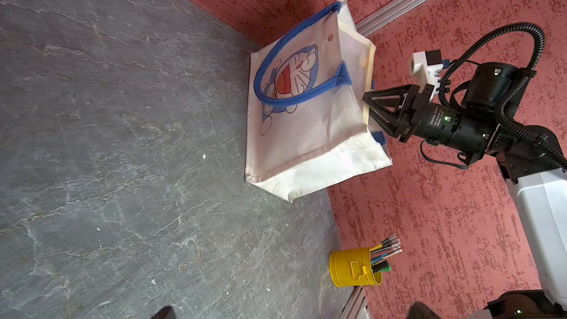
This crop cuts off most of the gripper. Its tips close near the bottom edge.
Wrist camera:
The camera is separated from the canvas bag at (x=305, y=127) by 16 inches.
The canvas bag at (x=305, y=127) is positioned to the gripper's right.
